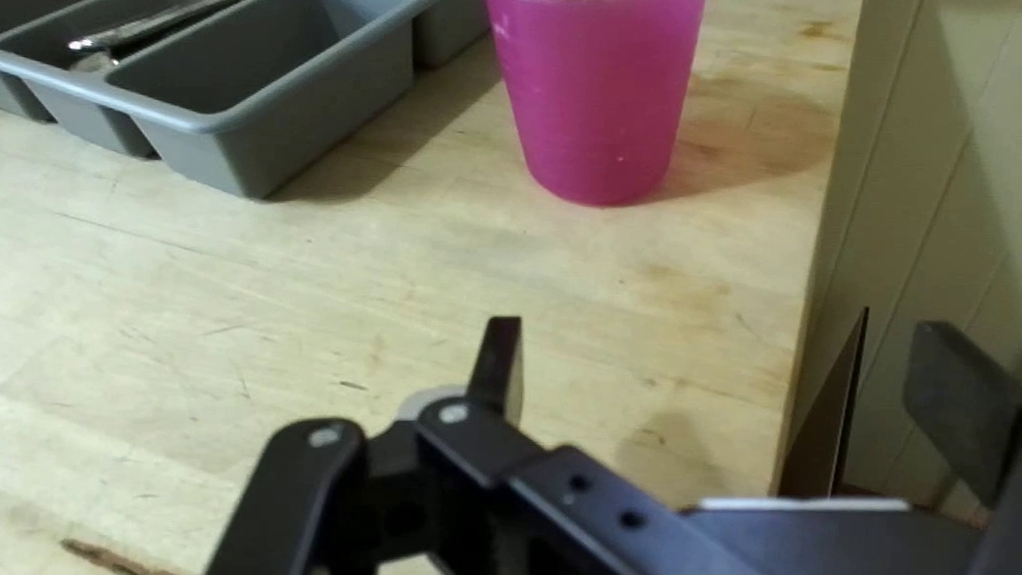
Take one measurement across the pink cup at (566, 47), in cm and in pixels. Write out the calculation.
Physical span ~ 6.8 cm
Edge pixels: (492, 33), (691, 72)
Span in the image = sqrt((691 - 492)**2 + (72 - 33)**2) = 203 px
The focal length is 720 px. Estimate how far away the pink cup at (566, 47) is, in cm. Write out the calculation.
Depth = focal length * physical span / span in the image = 720 * 6.8 / 203 = 24.1 cm
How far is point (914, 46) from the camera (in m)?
0.685
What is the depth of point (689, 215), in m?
0.268
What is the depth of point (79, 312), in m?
0.236
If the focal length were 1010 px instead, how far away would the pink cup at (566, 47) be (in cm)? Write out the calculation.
Depth = focal length * physical span / span in the image = 1010 * 6.8 / 203 = 33.8 cm
